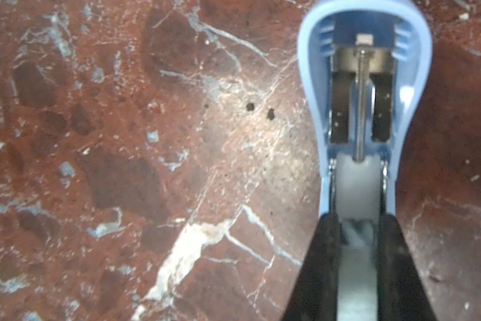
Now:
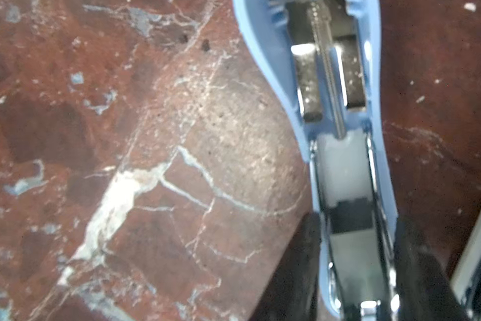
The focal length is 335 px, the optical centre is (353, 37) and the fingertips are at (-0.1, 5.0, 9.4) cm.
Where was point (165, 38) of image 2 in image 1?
[233, 105]
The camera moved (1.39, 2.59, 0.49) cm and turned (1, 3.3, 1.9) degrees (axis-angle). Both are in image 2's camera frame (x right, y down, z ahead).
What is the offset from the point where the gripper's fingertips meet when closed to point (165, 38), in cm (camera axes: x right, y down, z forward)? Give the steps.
In image 1: (233, 105)
Lens distortion: small
Without the rotation = (233, 105) rotated by (-1, -3.3, -1.9) degrees = (213, 117)
Shift in y = 117 − 38 = 79 px
Pixels from centre = 117 − 37 = 80 px
Depth = (focal length × move down − pixels from centre × move ahead) ÷ shift = (335 × 2.59 − 80 × 0.49) ÷ 79 = (867.65 − 39.2) ÷ 79 = 828.45 ÷ 79 = 10.5 cm
Right of the camera = (x − centre x) × depth ÷ focal length = (165 − 353) × 10.5 ÷ 335 = -5.9 cm
Down from the camera = (y − centre y) × depth ÷ focal length = (38 − 37) × 10.5 ÷ 335 = 0.0 cm
From the fingertips = (right, down, depth) − fingertips = (-5.9, 0.0, 10.5) − (-0.1, 5.0, 9.4) = (-5.8, -5.0, 1.1) cm
Is that point where the fingertips would close? no
